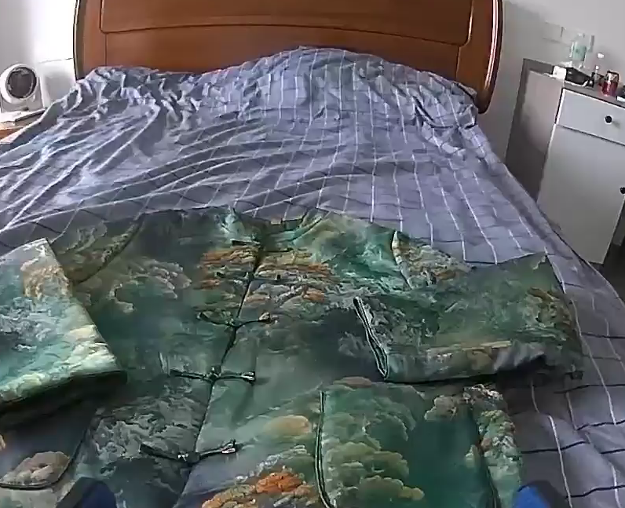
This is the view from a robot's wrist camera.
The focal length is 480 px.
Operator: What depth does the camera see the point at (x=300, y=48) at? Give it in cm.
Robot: The point at (x=300, y=48) sits about 175 cm away.
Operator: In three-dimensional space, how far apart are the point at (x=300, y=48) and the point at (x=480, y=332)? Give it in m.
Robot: 1.56 m
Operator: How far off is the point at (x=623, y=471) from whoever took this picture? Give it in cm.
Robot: Maybe 35 cm.
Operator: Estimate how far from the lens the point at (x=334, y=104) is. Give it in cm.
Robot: Its depth is about 155 cm.
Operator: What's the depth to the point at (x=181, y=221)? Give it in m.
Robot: Its depth is about 0.69 m.
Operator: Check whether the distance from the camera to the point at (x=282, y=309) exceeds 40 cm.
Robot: Yes
